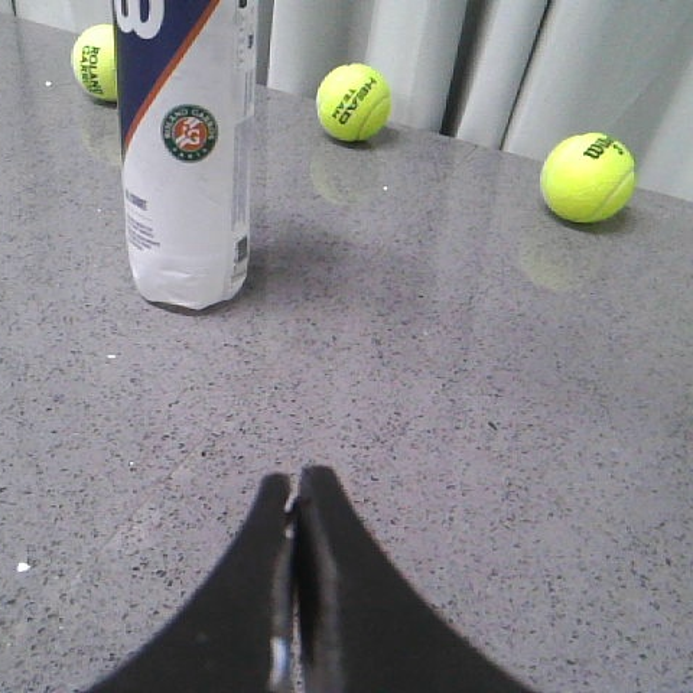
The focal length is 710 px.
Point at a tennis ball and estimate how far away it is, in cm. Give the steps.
Position in the image: (354, 97)
Edges: (353, 64), (353, 140)
Size in the image = 140 − 64 = 76 px
Physical size ≈ 6.3 cm
Depth = focal length × physical size / size in the image = 710 × 6.3 / 76 = 58.9 cm
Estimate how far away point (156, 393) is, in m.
0.372
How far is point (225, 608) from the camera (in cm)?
7.5
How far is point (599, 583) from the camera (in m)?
0.306
